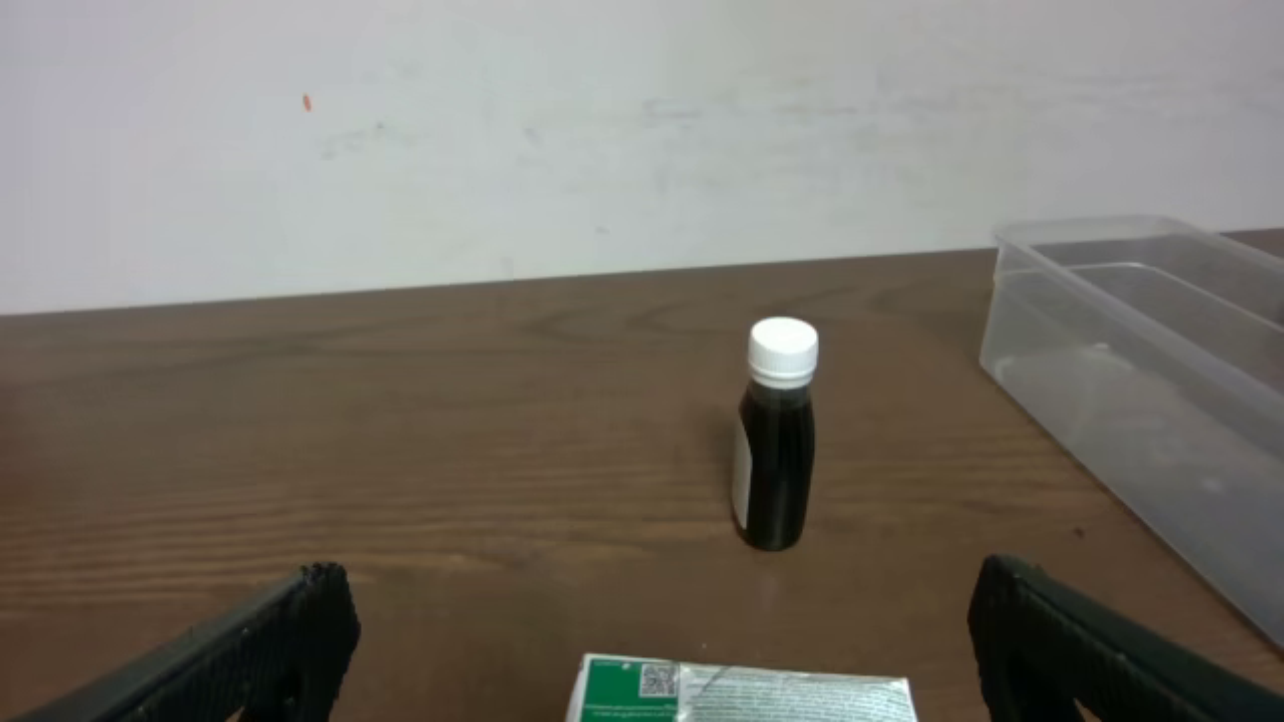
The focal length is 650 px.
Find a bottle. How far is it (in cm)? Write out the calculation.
Location: (777, 428)
Edges: (736, 431), (812, 436)
Apparent span = √((812 − 736)² + (436 − 431)²) = 76 px
True span ≈ 3.4 cm
Distance = focal length × true span ÷ apparent span = 650 × 3.4 ÷ 76 = 29.1 cm
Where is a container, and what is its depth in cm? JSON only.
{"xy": [1134, 327], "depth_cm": 31.2}
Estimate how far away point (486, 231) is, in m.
0.58
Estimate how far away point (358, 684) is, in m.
0.27
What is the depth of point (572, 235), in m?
0.59
